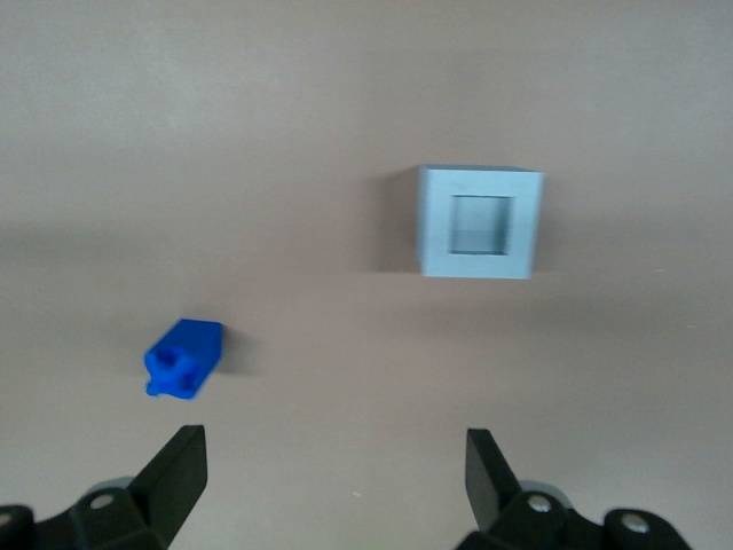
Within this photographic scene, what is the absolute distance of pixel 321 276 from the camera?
45.9cm

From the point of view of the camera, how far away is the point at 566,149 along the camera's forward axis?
16.68 inches

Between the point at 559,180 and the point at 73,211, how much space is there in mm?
484

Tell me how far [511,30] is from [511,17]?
0.034 ft

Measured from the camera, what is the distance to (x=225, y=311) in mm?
470

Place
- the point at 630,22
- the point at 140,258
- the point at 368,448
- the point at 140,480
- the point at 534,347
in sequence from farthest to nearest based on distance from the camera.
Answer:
the point at 368,448 > the point at 534,347 > the point at 140,258 > the point at 630,22 > the point at 140,480

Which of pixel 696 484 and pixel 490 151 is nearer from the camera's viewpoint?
pixel 490 151

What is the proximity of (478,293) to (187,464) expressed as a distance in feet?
1.244

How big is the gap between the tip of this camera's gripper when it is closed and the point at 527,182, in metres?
0.275

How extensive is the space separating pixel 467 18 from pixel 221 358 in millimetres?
418

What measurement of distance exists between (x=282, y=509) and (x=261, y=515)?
0.093 feet

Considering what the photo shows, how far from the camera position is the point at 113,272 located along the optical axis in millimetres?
457

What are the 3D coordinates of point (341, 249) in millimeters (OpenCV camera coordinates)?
(-30, -27, 451)

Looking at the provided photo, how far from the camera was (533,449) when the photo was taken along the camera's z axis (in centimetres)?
52.2

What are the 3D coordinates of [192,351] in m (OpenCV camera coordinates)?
(-0.168, 0.071, 0.413)

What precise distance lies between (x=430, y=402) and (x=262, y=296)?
22.2 centimetres

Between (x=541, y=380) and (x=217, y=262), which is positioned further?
(x=541, y=380)

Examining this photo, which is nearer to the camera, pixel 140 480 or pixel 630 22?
pixel 140 480

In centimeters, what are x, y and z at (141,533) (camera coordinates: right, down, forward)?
(-4.2, 4.7, 7.9)

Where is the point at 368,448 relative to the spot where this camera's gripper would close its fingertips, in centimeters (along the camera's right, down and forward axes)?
(0.6, 15.1, 36.6)

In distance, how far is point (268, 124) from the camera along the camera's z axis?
41.6 centimetres

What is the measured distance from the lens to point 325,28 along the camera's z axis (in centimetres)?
39.3

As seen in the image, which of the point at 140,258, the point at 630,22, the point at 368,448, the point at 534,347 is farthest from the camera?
the point at 368,448

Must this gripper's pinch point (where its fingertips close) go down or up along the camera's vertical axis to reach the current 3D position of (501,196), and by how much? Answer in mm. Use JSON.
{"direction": "up", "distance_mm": 118}

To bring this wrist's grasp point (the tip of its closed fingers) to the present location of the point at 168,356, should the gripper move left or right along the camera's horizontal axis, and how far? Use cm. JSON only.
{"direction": "left", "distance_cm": 17.8}

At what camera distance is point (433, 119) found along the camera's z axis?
16.36 inches

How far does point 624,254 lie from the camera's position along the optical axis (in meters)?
0.453
